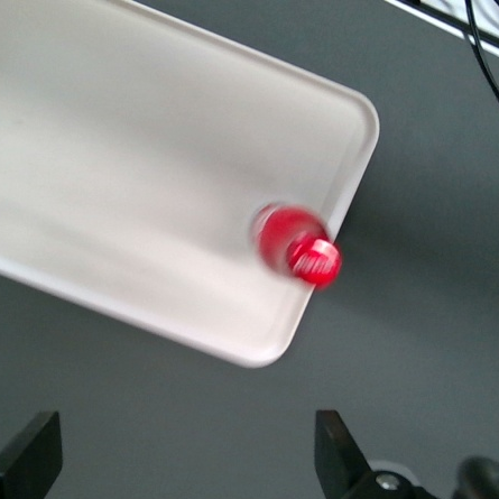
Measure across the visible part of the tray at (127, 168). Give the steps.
Physical size: about 26.7 cm
Edge pixels: (81, 304), (187, 24)
Apparent size = sqrt((187 - 81)^2 + (304 - 24)^2) = 299 px
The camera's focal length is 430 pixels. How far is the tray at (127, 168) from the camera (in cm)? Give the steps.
Distance from the camera = focal length * physical size / apparent size = 430 * 26.7 / 299 = 38.4 cm
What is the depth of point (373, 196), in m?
0.392
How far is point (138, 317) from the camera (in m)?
0.414
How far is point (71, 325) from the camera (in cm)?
41.6
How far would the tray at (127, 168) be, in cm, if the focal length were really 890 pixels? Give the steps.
Distance from the camera = focal length * physical size / apparent size = 890 * 26.7 / 299 = 79.5 cm
